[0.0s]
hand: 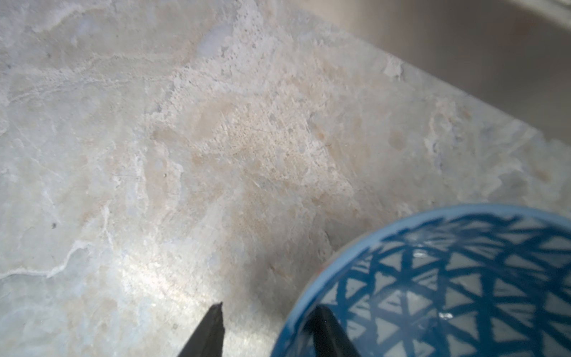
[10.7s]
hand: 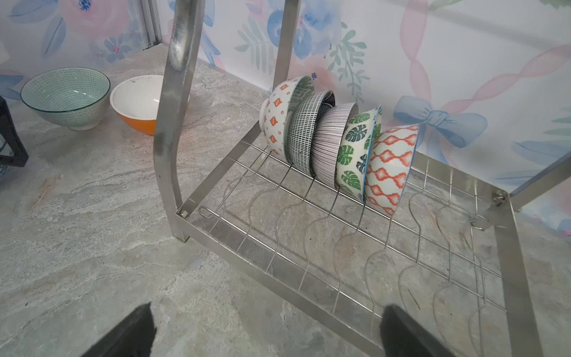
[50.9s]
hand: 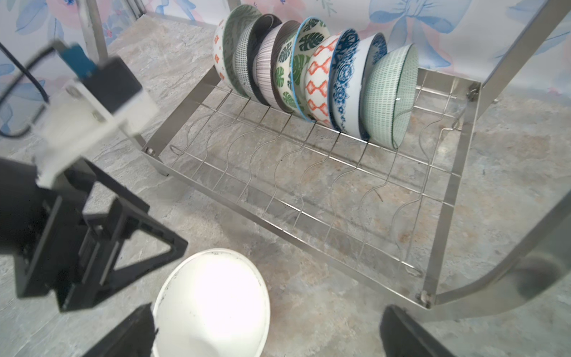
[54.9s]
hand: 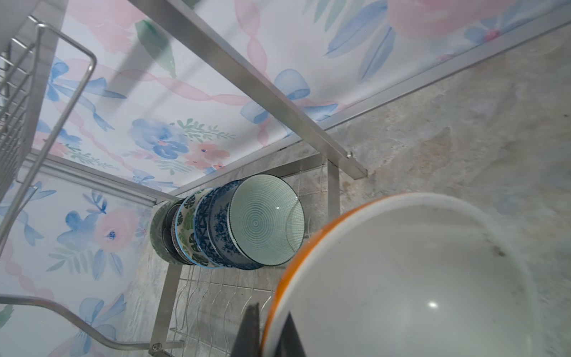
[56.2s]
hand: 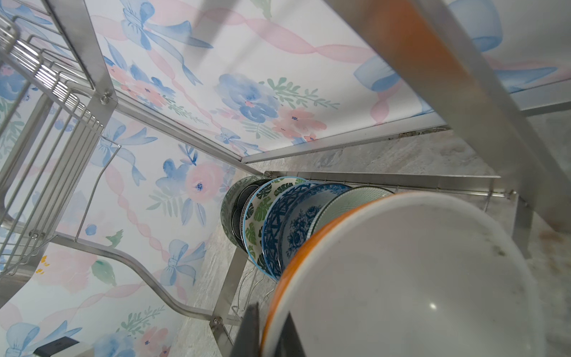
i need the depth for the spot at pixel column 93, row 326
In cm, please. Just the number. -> 65.0
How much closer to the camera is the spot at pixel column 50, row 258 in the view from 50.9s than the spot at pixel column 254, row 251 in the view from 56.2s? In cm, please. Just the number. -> 14.1
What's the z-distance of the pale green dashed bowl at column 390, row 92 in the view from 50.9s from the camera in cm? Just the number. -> 26.1
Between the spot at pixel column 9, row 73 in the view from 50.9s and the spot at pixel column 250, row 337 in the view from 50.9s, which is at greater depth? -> spot at pixel column 9, row 73 in the view from 50.9s
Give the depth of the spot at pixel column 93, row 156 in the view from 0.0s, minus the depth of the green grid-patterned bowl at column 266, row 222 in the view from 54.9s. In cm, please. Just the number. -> -20.8
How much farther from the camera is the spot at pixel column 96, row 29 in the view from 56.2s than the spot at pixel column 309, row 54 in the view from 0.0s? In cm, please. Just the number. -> 31.3
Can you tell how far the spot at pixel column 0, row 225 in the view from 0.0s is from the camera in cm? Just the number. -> 11.1
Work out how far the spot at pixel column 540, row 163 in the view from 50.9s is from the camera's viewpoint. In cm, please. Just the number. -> 34.8
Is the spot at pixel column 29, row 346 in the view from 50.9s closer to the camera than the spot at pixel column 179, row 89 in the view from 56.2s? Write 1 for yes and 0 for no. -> 1
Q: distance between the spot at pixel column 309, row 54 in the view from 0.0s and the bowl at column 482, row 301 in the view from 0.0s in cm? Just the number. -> 12.5
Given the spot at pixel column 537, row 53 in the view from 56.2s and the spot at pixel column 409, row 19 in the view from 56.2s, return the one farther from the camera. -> spot at pixel column 537, row 53 in the view from 56.2s
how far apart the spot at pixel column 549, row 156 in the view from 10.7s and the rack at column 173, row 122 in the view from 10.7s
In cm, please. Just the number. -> 56.2
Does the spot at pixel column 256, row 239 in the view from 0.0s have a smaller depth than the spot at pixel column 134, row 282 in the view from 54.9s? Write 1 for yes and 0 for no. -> 1
